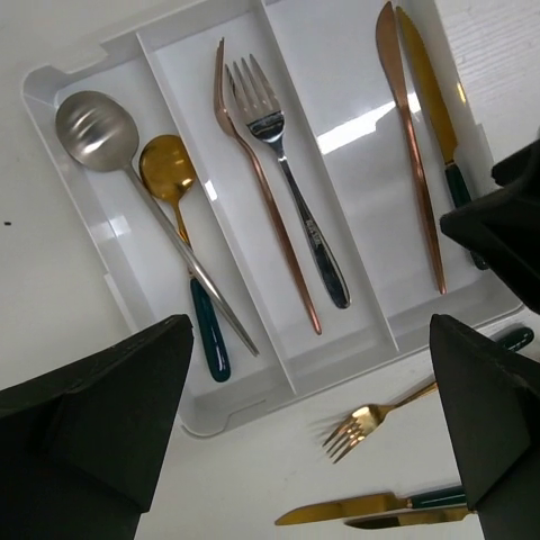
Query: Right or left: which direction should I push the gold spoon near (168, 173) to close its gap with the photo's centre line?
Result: right
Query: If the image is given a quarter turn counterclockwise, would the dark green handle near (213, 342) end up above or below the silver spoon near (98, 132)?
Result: above
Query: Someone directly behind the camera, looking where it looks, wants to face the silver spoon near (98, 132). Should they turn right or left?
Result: left
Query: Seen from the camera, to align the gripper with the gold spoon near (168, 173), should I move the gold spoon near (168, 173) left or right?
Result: right
